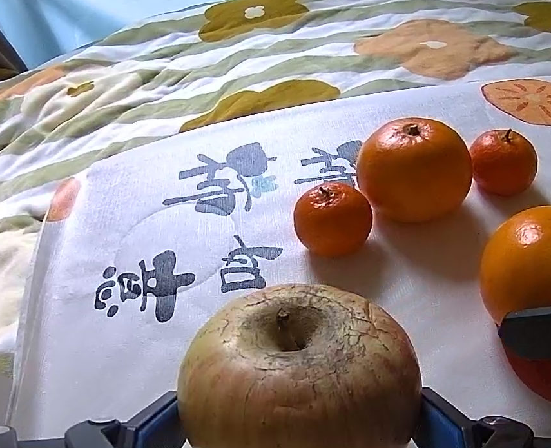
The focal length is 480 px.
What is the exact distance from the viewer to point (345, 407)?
106 mm

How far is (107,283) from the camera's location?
0.245 metres

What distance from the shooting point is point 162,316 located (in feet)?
0.729

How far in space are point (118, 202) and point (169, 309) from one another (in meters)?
0.107

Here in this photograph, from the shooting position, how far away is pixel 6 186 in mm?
762

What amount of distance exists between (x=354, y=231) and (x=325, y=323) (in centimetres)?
9.9

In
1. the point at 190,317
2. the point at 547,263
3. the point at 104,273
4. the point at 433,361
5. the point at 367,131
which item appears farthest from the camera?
the point at 367,131

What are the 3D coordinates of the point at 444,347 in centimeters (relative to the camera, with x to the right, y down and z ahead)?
(6.9, 5.0, 18.4)

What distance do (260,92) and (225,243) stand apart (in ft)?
1.838

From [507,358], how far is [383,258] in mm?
77

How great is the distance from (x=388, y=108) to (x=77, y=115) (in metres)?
0.737

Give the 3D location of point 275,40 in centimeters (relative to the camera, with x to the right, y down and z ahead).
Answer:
(-0.3, -38.7, 96.0)

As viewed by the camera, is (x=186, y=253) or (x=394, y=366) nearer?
(x=394, y=366)

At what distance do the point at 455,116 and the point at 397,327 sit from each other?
23.0 cm

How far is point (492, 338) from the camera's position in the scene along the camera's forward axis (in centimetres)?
18.2

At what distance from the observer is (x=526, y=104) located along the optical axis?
1.032 feet

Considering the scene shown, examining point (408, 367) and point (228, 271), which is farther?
point (228, 271)

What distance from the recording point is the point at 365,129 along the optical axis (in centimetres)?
31.4

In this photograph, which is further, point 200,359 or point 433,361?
point 433,361

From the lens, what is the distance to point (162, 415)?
11.6cm

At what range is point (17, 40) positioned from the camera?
1389mm

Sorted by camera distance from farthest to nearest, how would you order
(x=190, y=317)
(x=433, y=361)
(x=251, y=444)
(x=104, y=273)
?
(x=104, y=273) → (x=190, y=317) → (x=433, y=361) → (x=251, y=444)

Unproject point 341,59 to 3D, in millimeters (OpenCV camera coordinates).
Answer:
(115, -297, 822)
